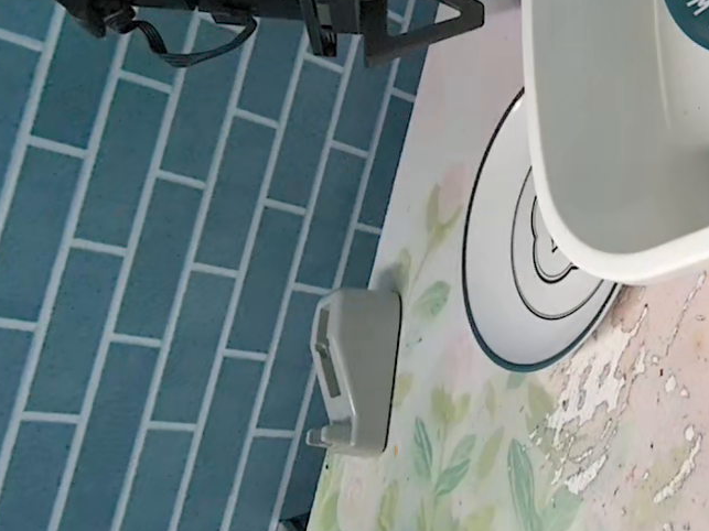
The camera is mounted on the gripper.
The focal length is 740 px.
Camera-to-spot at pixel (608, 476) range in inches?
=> about 14.2 inches
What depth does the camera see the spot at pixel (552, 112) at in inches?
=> about 12.6 inches
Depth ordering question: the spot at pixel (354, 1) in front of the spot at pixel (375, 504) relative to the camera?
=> yes
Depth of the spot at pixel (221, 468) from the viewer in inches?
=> about 29.1 inches
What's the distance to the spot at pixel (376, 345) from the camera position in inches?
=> about 23.9 inches
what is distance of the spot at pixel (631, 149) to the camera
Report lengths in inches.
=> about 12.9 inches
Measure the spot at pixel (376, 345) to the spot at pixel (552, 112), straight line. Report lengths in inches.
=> about 12.6 inches
